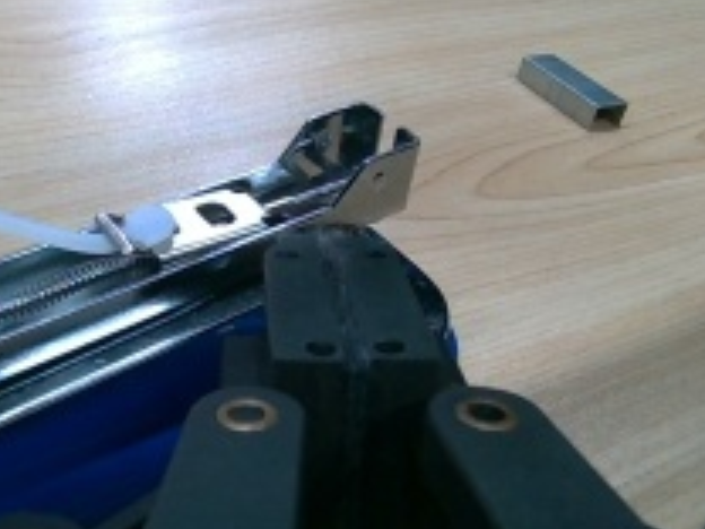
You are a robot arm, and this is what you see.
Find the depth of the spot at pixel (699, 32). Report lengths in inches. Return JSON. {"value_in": 12.6}
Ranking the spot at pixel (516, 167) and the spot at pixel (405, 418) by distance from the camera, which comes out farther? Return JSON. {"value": "spot at pixel (516, 167)"}
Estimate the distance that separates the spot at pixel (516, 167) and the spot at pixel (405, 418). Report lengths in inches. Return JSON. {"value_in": 5.5}
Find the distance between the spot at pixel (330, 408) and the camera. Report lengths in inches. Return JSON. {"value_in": 3.0}
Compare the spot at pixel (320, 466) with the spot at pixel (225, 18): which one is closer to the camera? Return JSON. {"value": "spot at pixel (320, 466)"}
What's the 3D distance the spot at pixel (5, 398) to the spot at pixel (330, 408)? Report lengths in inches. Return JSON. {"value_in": 1.4}
